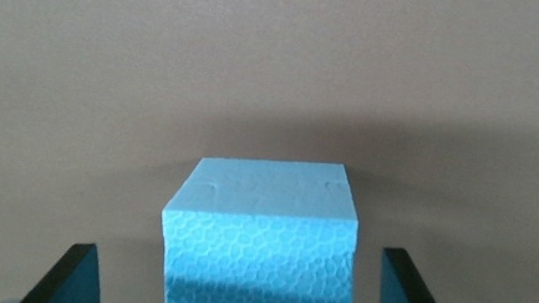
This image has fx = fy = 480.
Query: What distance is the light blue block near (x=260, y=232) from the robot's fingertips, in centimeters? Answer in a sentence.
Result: The gap from the gripper tips to the light blue block near (x=260, y=232) is around 3.1 centimeters.
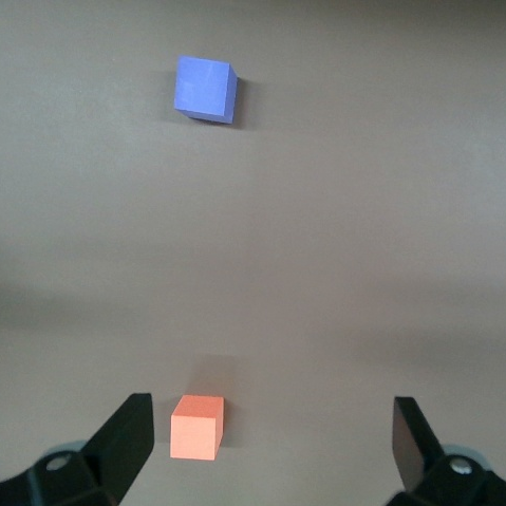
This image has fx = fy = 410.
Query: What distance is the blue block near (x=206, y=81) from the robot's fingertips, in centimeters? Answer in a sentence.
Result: The gap from the gripper tips to the blue block near (x=206, y=81) is around 41.6 centimeters.
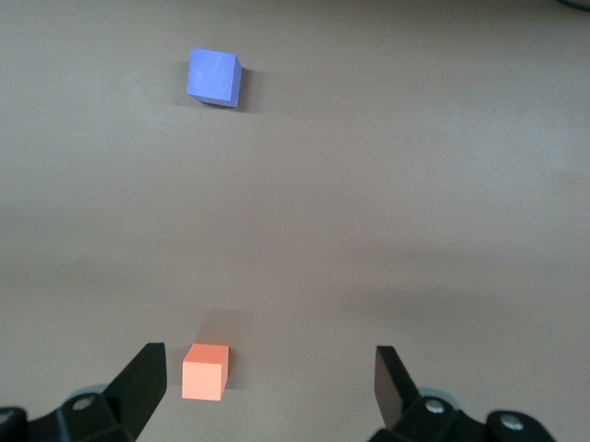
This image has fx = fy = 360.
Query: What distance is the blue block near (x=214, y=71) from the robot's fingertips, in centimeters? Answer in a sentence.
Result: The gap from the gripper tips to the blue block near (x=214, y=71) is around 41.6 centimeters.
